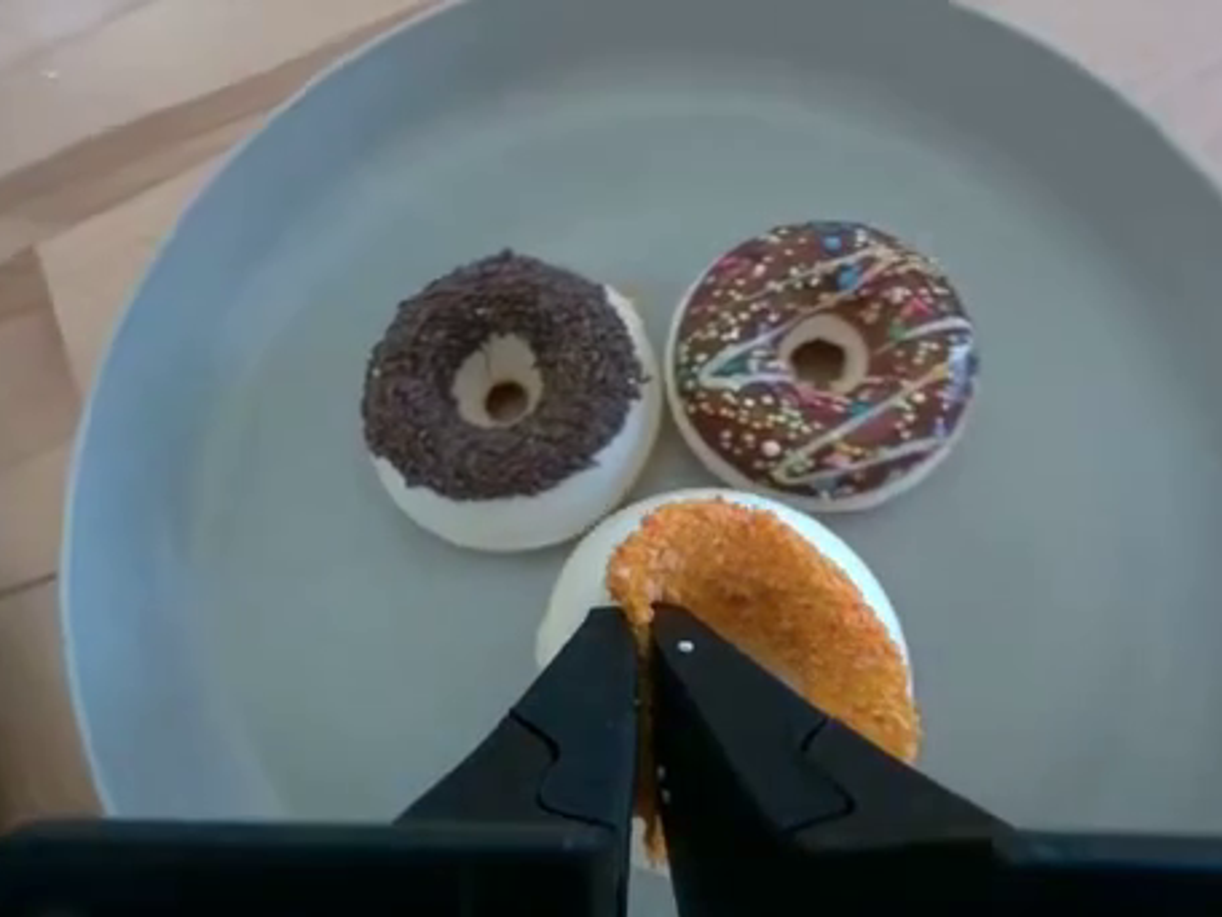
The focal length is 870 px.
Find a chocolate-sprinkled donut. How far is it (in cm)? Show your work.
Position in the image: (821, 365)
Edges: (665, 365), (976, 365)
Apparent size = 976 − 665 = 311 px
Actual size ≈ 4.8 cm
Depth = focal length × actual size ÷ apparent size = 870 × 4.8 ÷ 311 = 13.4 cm
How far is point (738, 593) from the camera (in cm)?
11.9
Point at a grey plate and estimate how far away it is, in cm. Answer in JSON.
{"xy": [1118, 561], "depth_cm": 13.9}
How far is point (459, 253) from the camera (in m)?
0.164
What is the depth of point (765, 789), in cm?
6.1
